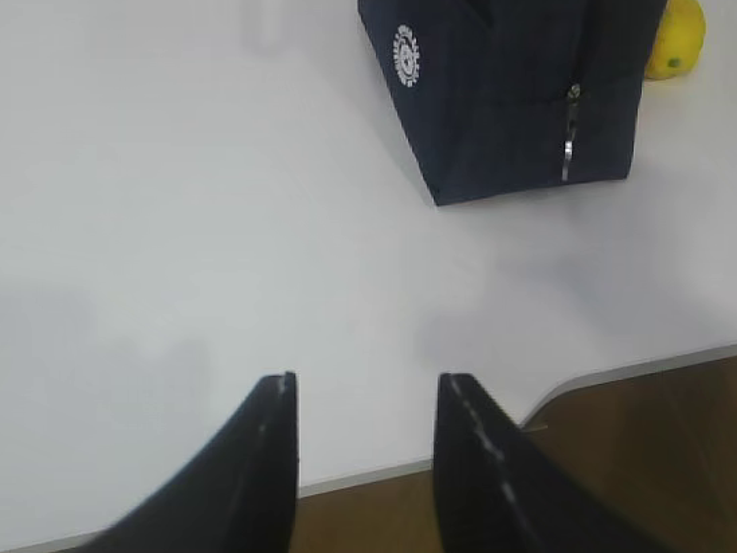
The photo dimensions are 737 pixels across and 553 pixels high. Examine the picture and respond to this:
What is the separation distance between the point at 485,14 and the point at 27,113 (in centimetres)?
33.1

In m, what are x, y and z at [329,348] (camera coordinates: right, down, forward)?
(-0.022, 0.040, 0.374)

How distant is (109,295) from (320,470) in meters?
0.16

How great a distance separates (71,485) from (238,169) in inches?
8.38

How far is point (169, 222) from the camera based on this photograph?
0.42 metres

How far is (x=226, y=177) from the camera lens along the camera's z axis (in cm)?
43.6

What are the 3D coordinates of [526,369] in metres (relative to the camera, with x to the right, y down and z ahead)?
(0.086, 0.051, 0.366)

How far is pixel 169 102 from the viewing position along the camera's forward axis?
46.9 centimetres

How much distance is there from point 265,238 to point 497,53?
0.586 ft

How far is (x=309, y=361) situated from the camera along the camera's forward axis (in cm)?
37.0

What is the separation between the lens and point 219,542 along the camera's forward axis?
0.07m

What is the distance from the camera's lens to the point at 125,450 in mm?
347

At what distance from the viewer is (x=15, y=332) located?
1.242 feet

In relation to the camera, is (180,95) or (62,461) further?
(180,95)

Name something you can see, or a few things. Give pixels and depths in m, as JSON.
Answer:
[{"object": "lemon", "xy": [675, 38], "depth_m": 0.450}, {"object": "bag", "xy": [516, 57], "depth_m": 0.319}]

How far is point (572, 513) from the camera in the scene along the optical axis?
0.252 ft
